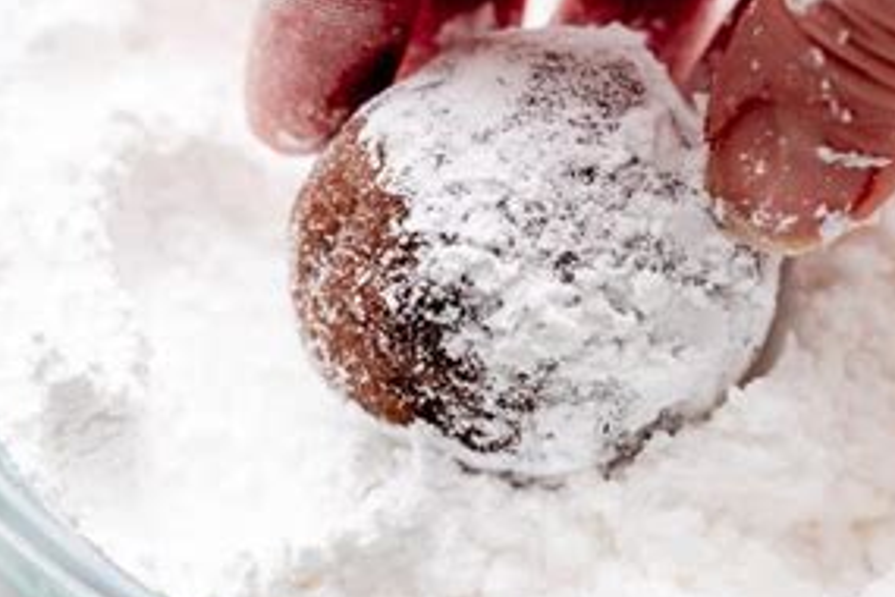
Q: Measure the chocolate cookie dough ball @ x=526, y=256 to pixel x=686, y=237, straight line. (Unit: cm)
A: About 1.4 cm
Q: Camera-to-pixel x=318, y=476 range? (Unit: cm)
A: About 31.2 cm
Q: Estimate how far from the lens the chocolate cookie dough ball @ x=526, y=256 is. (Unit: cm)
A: About 30.2 cm
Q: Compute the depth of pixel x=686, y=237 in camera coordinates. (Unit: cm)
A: About 30.4 cm
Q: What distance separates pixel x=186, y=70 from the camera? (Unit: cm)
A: About 33.5 cm
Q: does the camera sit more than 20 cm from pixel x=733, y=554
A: Yes
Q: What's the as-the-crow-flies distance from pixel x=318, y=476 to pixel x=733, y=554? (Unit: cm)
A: About 3.6 cm
